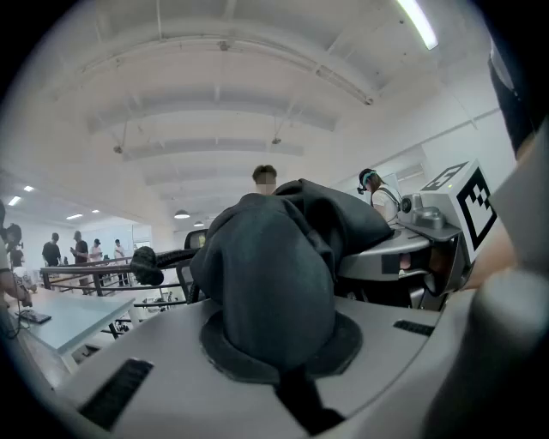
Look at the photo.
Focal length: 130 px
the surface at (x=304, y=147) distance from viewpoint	3822 mm.
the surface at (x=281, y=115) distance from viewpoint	2413 mm.
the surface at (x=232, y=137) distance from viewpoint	3105 mm.
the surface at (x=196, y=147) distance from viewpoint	3031 mm.
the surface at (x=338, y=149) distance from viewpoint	3160 mm.
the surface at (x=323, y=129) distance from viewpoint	2975 mm.
